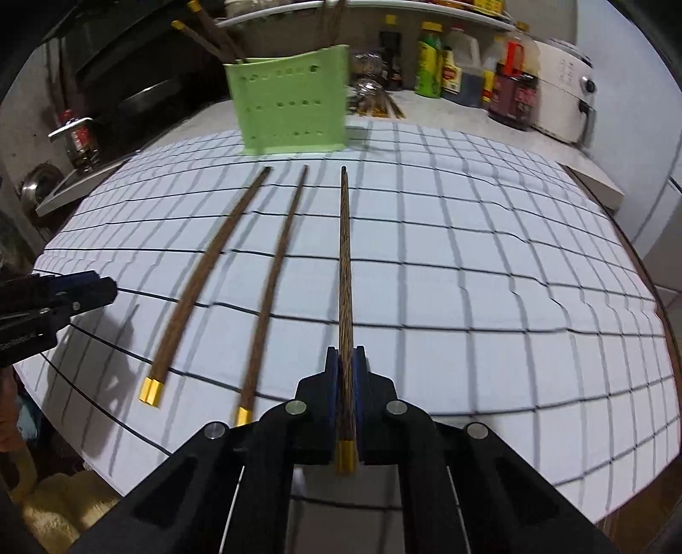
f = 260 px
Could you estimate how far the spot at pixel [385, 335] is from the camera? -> 14.0 centimetres.
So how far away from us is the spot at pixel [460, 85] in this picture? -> 48.1 centimetres.
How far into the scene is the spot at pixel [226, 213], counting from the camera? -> 21.6 centimetres.
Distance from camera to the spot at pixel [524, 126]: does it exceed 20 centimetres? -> Yes.
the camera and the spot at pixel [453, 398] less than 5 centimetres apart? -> No.
